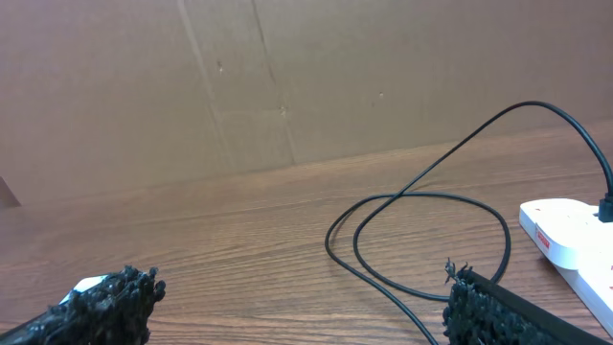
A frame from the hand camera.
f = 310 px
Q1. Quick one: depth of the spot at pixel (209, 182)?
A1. 0.685 metres.

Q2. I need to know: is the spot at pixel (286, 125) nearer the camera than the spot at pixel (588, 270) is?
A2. Nope.

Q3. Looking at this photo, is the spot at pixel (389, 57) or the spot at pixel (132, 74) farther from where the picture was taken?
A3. The spot at pixel (132, 74).

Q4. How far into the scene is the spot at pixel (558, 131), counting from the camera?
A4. 0.528 metres.

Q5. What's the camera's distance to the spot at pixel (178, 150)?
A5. 0.692 metres.

